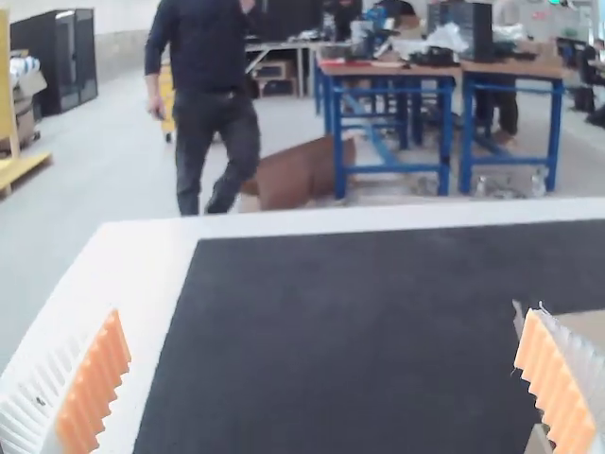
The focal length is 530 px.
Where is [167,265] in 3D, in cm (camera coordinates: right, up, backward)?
(-28.1, -5.1, -89.0)

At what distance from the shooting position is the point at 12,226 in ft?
9.43

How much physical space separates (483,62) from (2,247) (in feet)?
9.97

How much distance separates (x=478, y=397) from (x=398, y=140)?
377.4 cm

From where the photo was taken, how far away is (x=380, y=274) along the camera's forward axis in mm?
841

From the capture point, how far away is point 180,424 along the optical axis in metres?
0.53

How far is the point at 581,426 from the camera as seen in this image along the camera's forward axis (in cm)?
8.6

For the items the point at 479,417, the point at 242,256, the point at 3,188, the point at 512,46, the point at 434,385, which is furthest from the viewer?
the point at 3,188

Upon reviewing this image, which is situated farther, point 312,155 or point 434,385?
point 312,155

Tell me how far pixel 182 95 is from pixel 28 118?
3456mm

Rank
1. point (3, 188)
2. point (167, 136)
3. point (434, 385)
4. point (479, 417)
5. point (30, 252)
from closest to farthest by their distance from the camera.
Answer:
point (479, 417)
point (434, 385)
point (30, 252)
point (3, 188)
point (167, 136)

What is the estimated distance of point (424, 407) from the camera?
21.61 inches

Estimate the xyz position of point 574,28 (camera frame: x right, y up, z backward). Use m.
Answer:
(3.521, 2.944, -6.031)

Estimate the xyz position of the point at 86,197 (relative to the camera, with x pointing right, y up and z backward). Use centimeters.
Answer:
(-166.7, 27.3, -327.7)

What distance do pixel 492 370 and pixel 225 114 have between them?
2081mm

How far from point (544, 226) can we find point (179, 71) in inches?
74.36

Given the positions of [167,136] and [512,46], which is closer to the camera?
[512,46]

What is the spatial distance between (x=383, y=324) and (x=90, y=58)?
6.86m

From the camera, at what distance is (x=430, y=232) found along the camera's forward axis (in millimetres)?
988

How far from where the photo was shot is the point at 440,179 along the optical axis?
3103mm

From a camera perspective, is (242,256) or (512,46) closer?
(242,256)

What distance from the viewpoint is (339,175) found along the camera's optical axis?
3051mm

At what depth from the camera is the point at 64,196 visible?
130.74 inches
